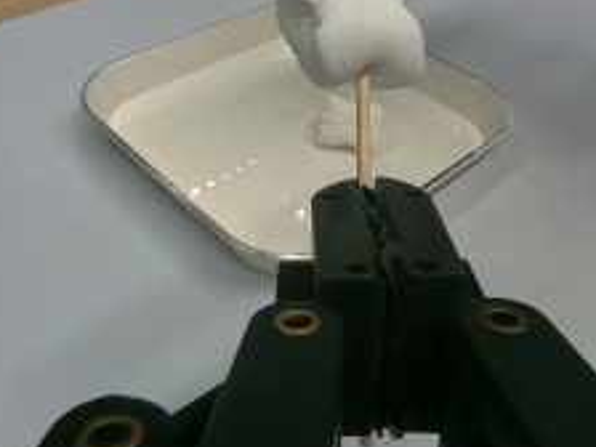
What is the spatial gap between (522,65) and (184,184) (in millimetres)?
201

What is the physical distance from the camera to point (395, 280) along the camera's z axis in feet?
0.261

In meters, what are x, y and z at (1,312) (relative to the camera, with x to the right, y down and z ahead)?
(-0.099, 0.030, 0.195)

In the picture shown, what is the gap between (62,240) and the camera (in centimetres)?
21.8

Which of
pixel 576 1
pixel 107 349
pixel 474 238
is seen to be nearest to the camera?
pixel 107 349

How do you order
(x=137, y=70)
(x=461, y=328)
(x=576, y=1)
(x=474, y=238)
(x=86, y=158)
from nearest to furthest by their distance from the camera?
(x=461, y=328) → (x=474, y=238) → (x=86, y=158) → (x=137, y=70) → (x=576, y=1)

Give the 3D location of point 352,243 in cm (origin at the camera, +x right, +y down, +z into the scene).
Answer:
(0.8, 0.3, 8.6)

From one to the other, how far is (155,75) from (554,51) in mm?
222

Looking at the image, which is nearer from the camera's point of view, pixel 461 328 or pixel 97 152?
pixel 461 328

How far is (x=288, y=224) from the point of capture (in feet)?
0.736

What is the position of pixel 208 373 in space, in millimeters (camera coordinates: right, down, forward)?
(-28, 47, 181)

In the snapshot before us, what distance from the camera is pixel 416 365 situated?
79 millimetres

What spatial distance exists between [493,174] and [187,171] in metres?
0.132

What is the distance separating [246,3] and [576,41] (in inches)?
7.88

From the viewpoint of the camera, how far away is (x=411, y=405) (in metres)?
0.081

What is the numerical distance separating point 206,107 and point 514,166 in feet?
0.476

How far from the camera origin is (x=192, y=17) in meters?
0.341

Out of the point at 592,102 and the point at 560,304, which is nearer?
the point at 560,304

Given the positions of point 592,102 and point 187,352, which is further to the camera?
point 592,102

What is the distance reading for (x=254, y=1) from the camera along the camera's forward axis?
35.8 centimetres

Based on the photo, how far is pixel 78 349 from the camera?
0.611 feet

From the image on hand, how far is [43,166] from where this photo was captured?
0.811ft

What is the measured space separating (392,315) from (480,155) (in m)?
0.176
